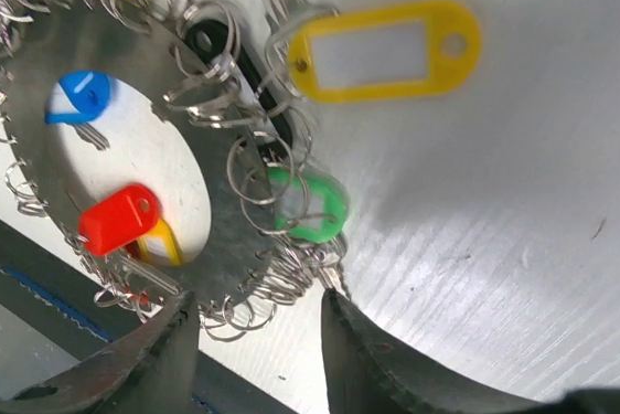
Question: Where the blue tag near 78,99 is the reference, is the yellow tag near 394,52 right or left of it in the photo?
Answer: Right.

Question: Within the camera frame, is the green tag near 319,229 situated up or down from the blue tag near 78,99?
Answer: Down.

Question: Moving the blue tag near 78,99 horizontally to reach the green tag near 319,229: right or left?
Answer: Right.

